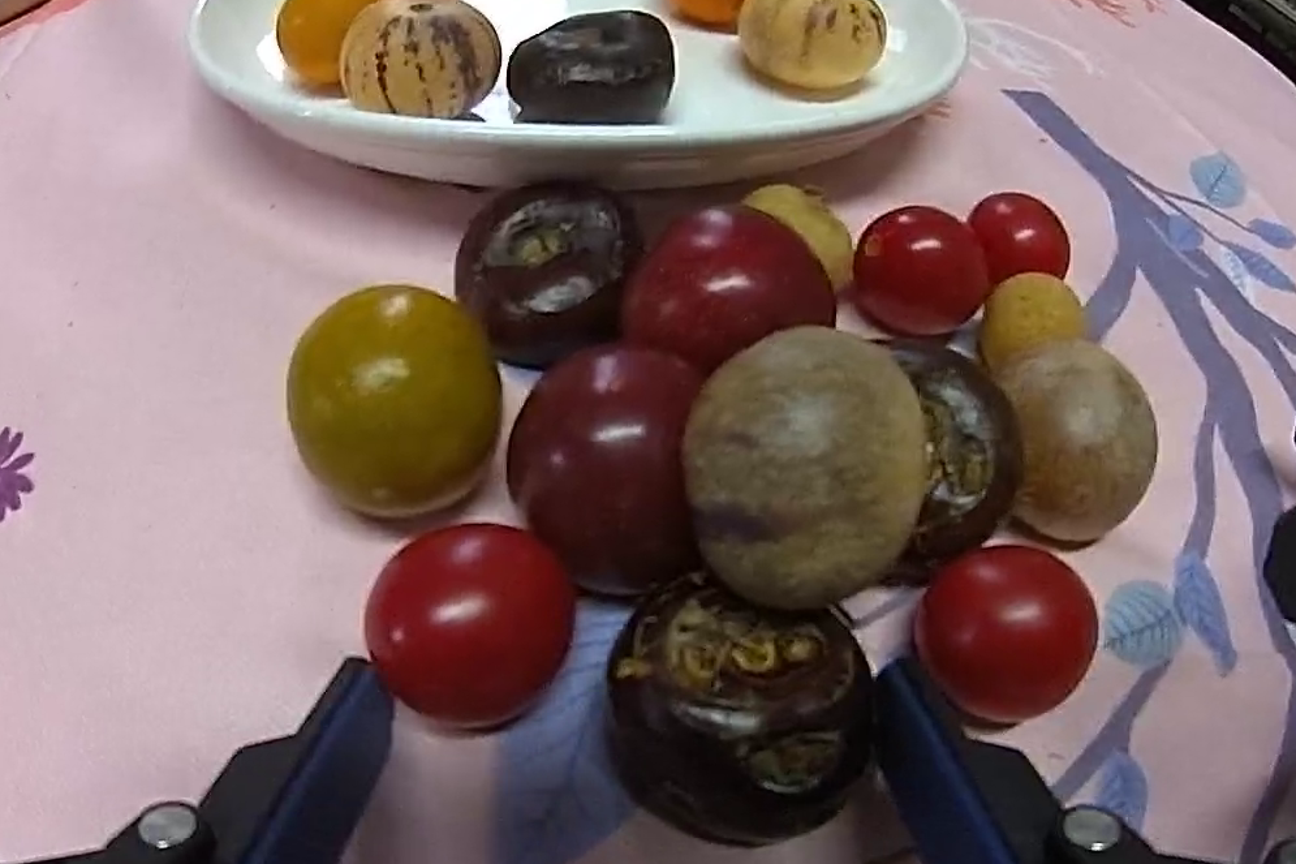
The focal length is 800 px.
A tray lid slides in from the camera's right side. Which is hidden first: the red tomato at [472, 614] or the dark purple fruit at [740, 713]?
The dark purple fruit.
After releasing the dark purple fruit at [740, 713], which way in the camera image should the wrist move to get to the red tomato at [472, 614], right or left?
Left.
